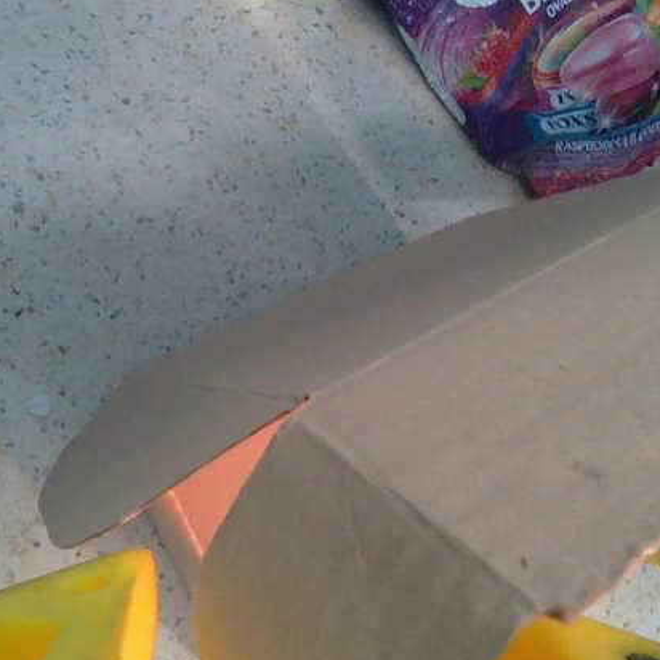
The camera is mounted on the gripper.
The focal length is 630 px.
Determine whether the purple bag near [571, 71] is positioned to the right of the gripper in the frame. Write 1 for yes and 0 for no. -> 1
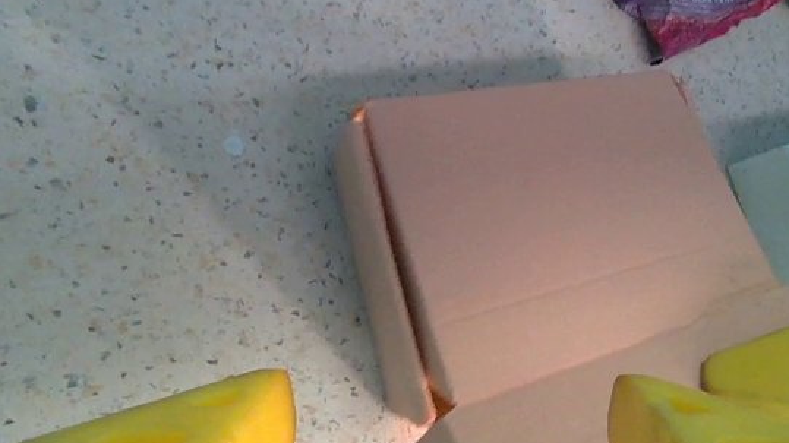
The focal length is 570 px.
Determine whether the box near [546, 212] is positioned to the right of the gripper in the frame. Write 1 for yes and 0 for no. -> 1
